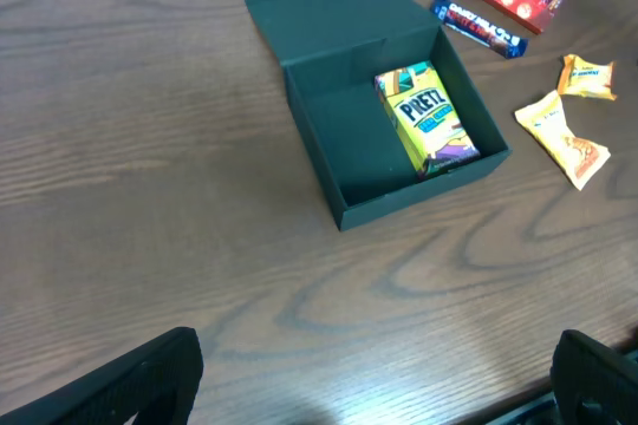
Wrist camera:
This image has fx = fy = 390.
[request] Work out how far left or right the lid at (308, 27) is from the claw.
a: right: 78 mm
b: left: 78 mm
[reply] b
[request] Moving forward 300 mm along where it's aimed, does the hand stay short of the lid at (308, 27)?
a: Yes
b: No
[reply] a
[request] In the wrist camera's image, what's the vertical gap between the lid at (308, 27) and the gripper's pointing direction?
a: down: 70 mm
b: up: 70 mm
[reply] b
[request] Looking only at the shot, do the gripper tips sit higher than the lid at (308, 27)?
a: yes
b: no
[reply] b
